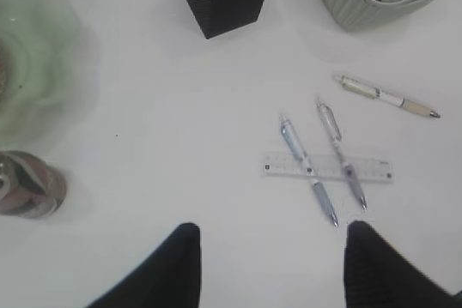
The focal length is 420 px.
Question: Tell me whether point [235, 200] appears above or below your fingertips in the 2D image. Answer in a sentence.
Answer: Point [235, 200] appears above the fingertips in the 2D image.

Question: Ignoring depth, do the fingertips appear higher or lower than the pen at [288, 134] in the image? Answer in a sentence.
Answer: In the image, the fingertips appear lower than the pen at [288, 134].

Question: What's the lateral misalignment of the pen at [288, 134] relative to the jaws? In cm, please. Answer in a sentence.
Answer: Lining my fingers up with the pen at [288, 134] takes a sideways move of 2.3 centimetres right.

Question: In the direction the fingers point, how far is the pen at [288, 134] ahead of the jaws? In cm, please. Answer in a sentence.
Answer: To be level with the pen at [288, 134], the gripper must still advance 36.6 centimetres.

